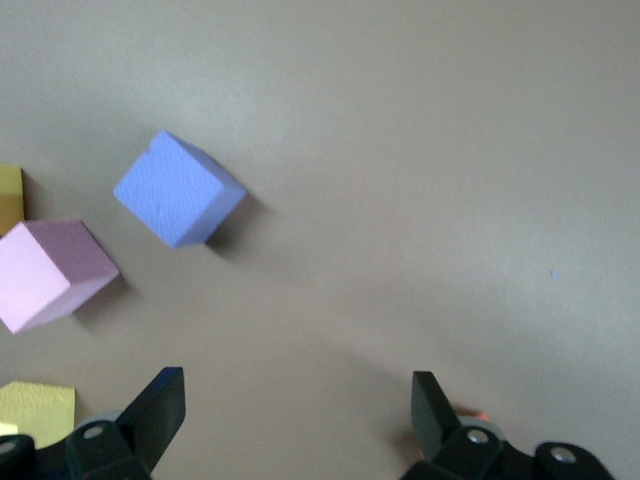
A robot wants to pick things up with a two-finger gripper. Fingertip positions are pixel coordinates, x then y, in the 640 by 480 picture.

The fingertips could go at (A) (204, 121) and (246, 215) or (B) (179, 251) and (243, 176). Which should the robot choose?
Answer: B

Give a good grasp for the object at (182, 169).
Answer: [[190, 133], [195, 250]]

